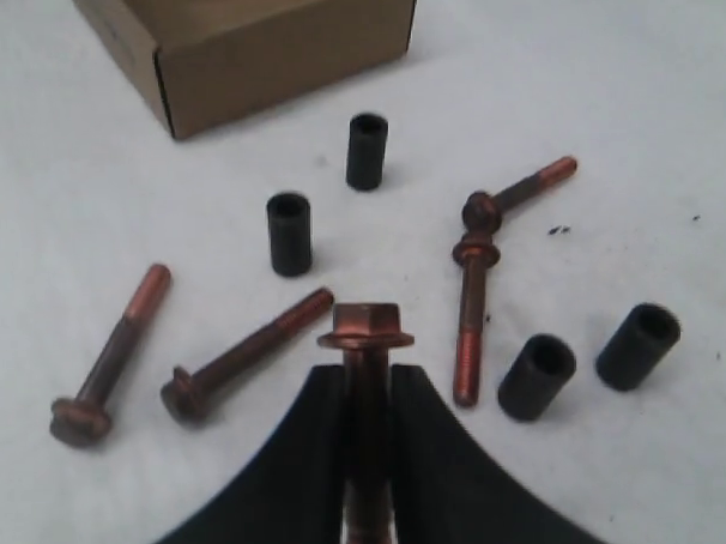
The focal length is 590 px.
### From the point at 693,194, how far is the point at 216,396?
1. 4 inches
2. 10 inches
2

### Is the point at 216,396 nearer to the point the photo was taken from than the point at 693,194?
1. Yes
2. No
1

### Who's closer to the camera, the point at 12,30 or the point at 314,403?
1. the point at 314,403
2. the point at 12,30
1

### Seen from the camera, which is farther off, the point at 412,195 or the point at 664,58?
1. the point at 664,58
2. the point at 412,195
1

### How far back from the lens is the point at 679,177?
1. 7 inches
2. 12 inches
2

